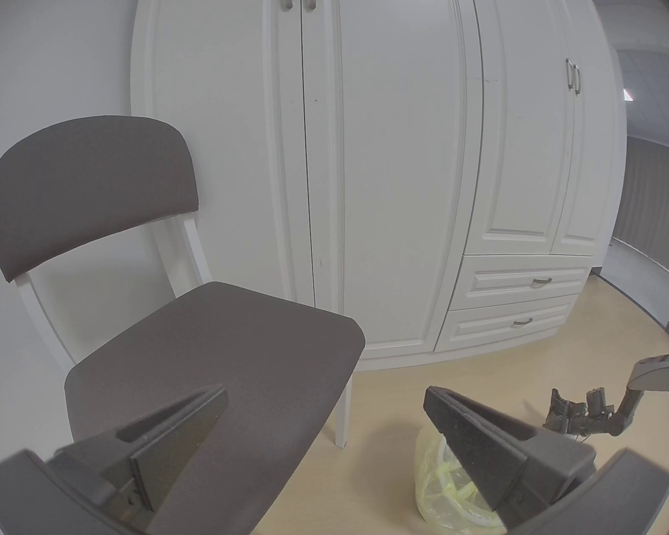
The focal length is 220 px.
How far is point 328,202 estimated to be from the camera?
0.460 meters

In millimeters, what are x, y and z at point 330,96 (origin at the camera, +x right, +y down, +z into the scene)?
(-5, -335, 367)

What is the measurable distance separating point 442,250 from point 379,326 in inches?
11.07

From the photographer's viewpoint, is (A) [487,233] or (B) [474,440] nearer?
(B) [474,440]

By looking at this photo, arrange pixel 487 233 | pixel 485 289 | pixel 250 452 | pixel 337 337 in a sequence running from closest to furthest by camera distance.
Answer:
pixel 250 452
pixel 337 337
pixel 487 233
pixel 485 289

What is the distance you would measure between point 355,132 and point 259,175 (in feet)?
0.703

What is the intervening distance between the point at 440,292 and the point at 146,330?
692mm

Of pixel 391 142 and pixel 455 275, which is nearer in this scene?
pixel 391 142

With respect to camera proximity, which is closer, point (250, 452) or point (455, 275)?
point (250, 452)

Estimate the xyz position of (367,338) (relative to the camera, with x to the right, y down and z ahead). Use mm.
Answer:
(103, 216, 647)

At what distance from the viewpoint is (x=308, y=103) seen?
1.212 feet

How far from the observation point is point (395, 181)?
45.0 centimetres

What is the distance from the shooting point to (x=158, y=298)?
0.668 metres

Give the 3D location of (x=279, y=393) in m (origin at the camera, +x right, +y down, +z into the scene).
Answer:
(-0.059, 0.136, 0.209)

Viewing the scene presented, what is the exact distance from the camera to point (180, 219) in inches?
15.57

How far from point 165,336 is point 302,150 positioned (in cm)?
41.9

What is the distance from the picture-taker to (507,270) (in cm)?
57.2

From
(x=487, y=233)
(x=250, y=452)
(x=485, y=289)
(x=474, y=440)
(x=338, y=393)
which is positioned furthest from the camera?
(x=485, y=289)

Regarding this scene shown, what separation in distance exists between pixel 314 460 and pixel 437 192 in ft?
2.425

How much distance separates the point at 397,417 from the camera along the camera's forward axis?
1.848 feet

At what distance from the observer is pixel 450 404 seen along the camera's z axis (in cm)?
6.8

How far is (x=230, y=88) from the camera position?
13.25 inches

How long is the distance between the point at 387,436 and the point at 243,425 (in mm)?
529
